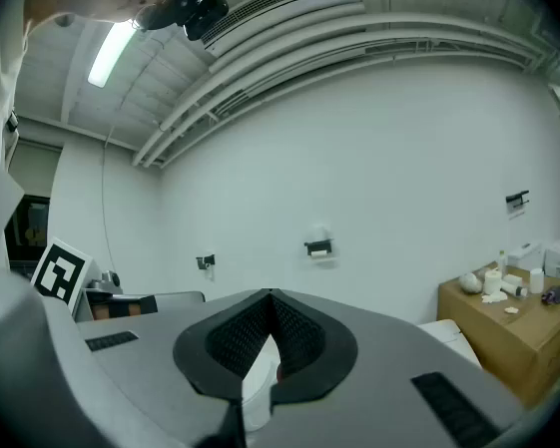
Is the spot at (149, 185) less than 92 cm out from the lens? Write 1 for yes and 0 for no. 0
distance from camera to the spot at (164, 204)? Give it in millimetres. 1844 mm from the camera.
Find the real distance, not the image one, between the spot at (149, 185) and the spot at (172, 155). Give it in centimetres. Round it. Around 58 cm.
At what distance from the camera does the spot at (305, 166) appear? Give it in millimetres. I'd say 1085 mm.
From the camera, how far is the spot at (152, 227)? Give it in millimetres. Its depth is about 1726 mm.
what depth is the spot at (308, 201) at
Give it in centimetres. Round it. About 107 cm.
